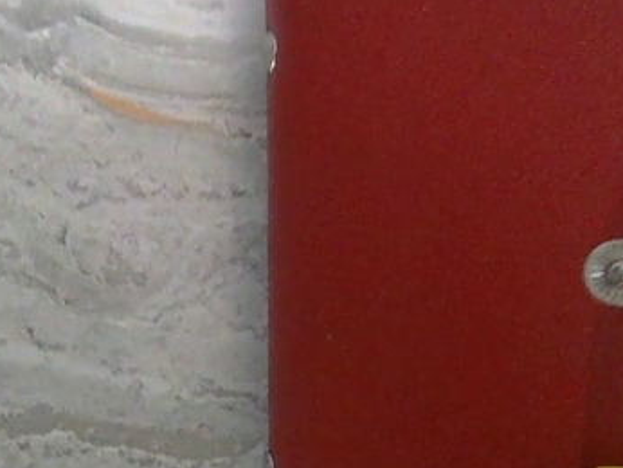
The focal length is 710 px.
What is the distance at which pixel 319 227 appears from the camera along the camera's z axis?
0.114m

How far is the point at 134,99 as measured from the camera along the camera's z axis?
0.122 m

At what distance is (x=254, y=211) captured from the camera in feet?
0.428

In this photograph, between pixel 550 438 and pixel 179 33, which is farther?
pixel 179 33

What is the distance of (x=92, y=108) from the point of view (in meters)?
0.119

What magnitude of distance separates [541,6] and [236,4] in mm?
53

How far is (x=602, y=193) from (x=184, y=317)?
0.228ft

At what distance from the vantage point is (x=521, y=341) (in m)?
0.104

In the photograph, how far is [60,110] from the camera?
117 mm

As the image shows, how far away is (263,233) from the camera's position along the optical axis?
0.131 meters

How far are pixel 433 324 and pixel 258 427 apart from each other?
0.139ft

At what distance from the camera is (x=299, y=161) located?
11.6cm

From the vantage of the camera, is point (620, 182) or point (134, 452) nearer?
point (620, 182)

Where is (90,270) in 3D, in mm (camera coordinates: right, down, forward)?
(-38, 6, 119)

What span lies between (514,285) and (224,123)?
5.7 cm

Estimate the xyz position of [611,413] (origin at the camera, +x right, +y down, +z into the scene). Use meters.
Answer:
(0.040, 0.024, 0.101)

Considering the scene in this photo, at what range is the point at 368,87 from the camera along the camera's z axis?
11.1cm

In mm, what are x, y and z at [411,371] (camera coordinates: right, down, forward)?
(15, 21, 109)
